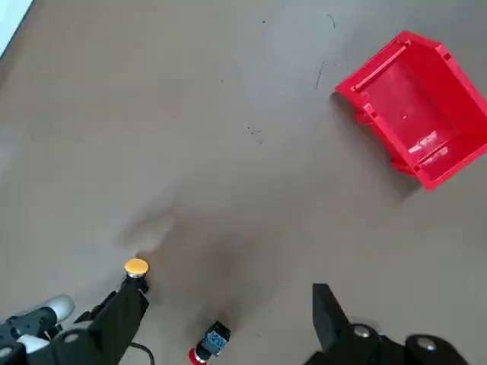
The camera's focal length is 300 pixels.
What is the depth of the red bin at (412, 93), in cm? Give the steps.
Real size ≈ 18.5 cm
Opposite edges: (377, 53), (466, 165)
Apparent size = sqrt((466 - 377)^2 + (165 - 53)^2) = 143 px
Depth = focal length * real size / apparent size = 300 * 18.5 / 143 = 38.8 cm
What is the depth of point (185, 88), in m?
0.453
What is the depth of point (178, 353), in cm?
55.7
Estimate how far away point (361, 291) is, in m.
0.489
